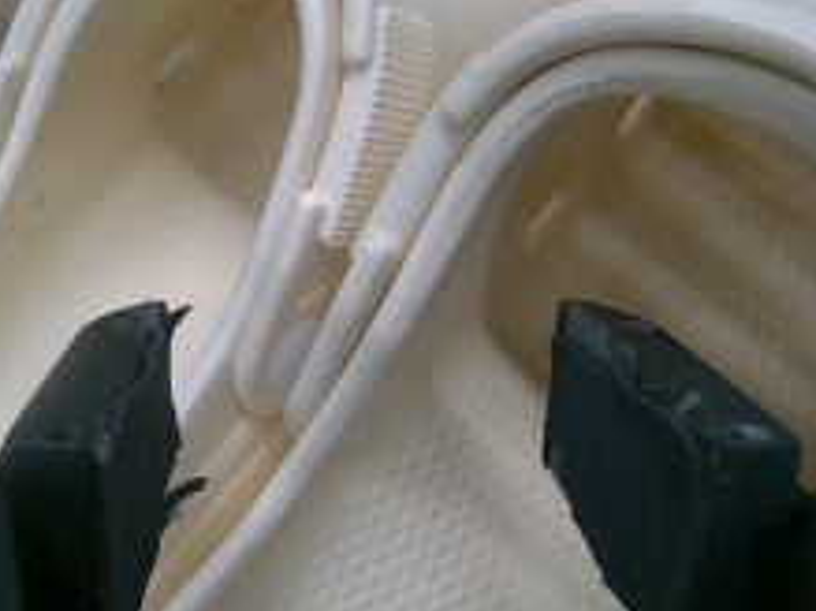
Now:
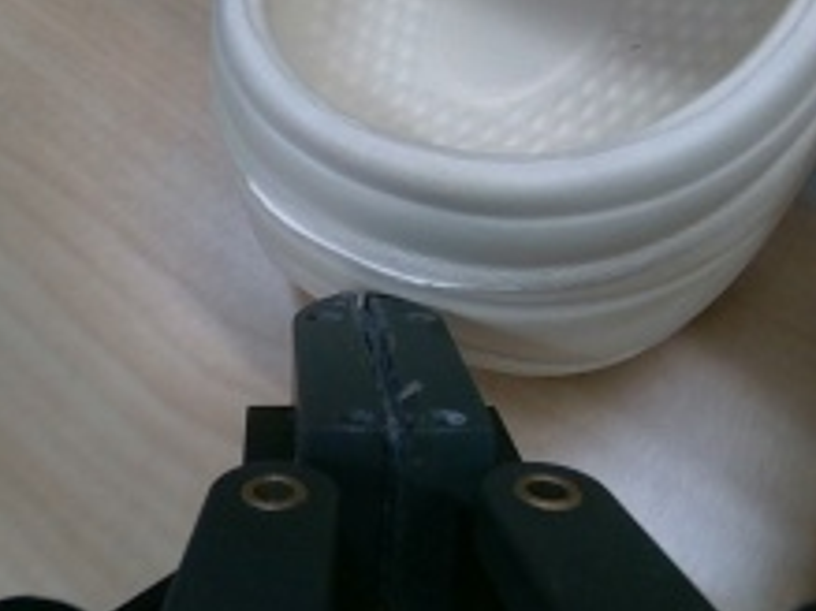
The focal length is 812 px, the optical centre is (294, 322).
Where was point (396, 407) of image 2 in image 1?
on the gripper
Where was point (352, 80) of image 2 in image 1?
out of view
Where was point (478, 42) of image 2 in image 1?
out of view
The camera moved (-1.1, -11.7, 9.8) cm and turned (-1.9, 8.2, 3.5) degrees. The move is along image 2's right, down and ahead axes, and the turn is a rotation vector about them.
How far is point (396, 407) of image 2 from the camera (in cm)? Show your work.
Match in image 1: it moves with the camera, so can't triangulate
Estimated depth ≈ 8.3 cm
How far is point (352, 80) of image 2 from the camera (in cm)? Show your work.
Match in image 1: out of view, so can't triangulate
Estimated depth ≈ 13.0 cm
